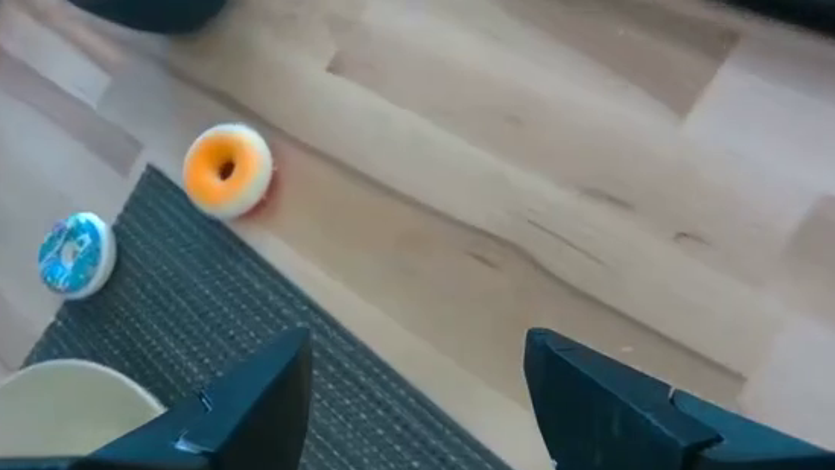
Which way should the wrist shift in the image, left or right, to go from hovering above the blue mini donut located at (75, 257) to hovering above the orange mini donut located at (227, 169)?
right
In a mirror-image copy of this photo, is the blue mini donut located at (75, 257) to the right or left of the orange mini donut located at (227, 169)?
right
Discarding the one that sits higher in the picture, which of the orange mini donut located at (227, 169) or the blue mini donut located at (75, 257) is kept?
the blue mini donut
